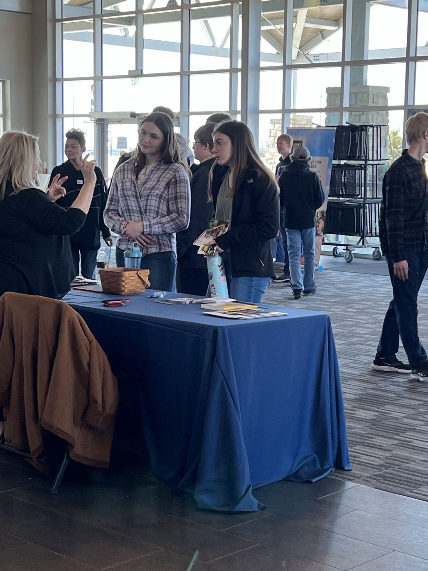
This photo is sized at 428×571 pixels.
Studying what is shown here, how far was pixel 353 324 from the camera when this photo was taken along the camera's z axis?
7.28 meters

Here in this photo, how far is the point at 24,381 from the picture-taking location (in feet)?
10.8

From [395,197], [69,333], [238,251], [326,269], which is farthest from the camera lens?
[326,269]

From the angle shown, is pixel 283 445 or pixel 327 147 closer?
pixel 283 445

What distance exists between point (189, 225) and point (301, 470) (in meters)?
1.94

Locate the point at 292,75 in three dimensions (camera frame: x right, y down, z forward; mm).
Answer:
(1328, -3543, 13510)

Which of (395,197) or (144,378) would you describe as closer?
(144,378)

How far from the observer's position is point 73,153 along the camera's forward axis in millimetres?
6357

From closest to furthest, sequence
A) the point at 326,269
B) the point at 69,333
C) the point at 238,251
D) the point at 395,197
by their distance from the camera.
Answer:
the point at 69,333, the point at 238,251, the point at 395,197, the point at 326,269

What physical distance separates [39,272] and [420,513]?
193 centimetres

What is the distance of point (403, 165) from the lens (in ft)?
16.3

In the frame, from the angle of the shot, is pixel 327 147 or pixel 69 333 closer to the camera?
pixel 69 333

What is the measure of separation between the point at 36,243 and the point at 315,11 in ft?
35.5

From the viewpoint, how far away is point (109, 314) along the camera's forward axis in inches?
137

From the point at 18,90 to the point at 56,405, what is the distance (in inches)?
575

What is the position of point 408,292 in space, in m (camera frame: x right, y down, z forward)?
(1.23, 0.04, 5.07)

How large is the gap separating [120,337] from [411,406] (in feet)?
6.60

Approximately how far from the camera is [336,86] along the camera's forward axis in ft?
42.7

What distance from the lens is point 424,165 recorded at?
200 inches

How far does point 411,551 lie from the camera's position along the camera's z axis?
2.76 m

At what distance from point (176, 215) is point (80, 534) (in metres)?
2.07

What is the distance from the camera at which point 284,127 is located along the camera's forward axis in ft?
44.6

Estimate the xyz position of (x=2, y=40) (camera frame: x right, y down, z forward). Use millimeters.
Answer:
(-4250, -4932, 16112)
